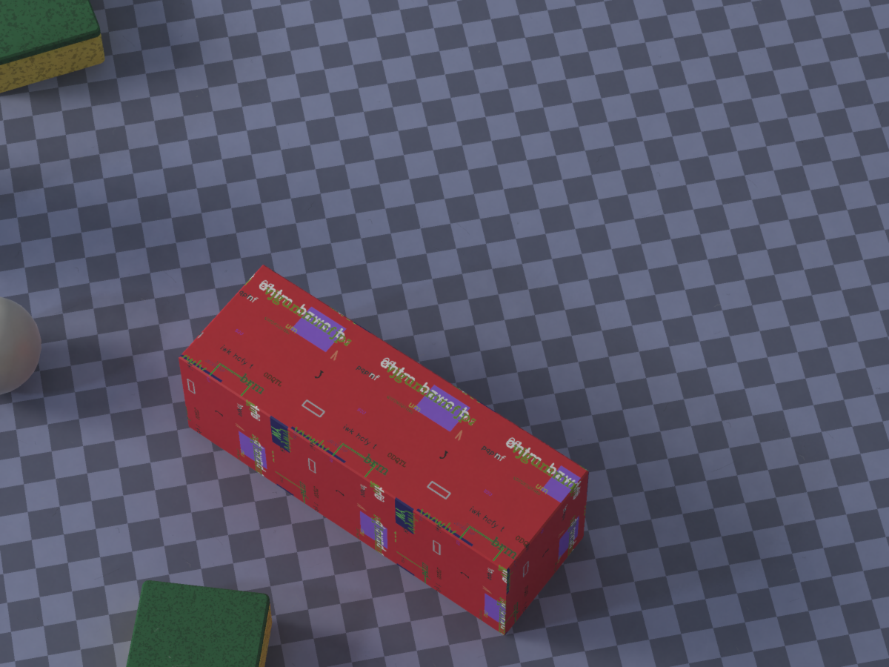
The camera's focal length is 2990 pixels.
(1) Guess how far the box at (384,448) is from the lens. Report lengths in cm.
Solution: 139 centimeters
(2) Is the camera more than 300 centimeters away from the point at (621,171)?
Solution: No
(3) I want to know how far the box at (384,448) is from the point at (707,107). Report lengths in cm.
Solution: 30 centimeters
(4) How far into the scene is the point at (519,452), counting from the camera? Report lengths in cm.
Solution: 138 centimeters
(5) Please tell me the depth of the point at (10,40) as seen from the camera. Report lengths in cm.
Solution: 155 centimeters
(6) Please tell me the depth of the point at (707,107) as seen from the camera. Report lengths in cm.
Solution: 157 centimeters
